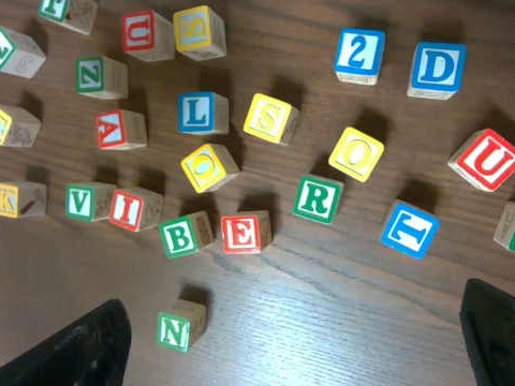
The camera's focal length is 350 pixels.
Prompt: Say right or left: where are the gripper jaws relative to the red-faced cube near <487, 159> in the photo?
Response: left

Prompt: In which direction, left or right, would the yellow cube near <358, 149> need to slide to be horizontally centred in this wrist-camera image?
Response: left

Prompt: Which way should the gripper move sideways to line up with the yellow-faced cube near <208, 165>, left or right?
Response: left

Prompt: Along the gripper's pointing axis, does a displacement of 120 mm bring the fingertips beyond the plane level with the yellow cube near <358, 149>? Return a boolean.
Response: false

